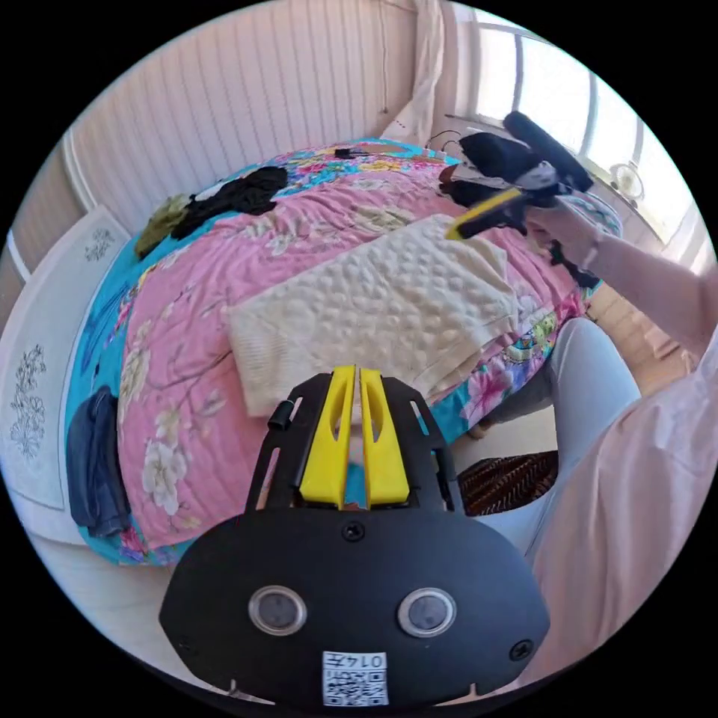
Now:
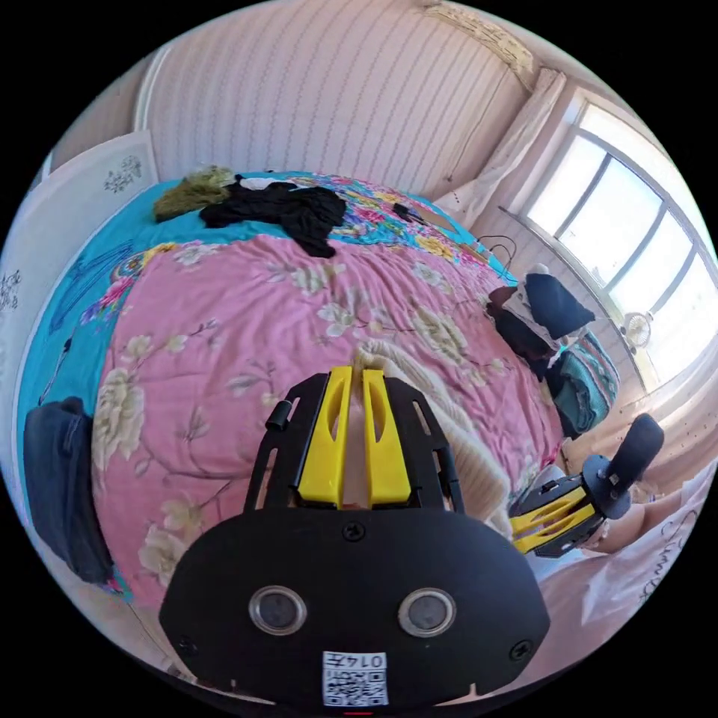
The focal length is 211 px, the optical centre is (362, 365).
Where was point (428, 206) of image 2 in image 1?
[374, 141]
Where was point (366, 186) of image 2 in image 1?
[308, 151]
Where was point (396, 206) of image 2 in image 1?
[337, 152]
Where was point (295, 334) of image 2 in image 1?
[247, 264]
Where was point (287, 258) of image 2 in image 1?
[238, 224]
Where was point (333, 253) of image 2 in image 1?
[275, 204]
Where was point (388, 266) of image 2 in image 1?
[326, 193]
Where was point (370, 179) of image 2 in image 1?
[311, 143]
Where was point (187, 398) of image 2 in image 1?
[176, 336]
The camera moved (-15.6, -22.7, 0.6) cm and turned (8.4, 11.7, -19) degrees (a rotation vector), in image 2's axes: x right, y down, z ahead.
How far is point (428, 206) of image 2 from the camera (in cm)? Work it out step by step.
In image 1: (374, 141)
Lens distortion: too large to triangulate
Depth by eye ≈ 151.8 cm
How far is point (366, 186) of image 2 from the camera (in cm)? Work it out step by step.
In image 1: (308, 151)
Lens distortion: too large to triangulate
Depth by eye ≈ 132.6 cm
